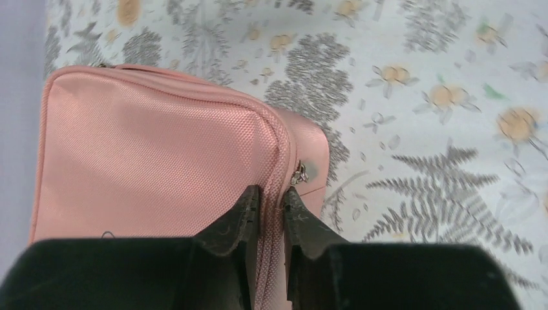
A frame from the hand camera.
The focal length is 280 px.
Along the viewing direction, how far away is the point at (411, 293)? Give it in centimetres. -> 3.0
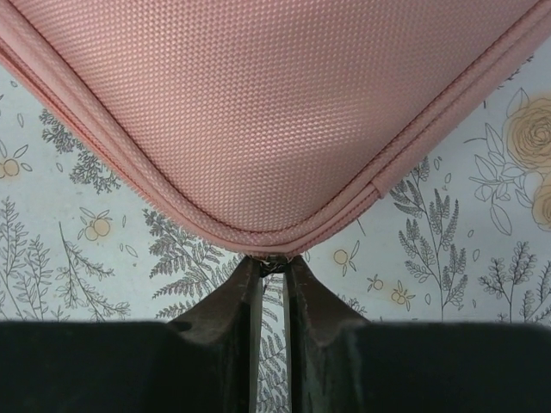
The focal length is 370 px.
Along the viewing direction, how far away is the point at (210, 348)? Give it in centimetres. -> 4.3
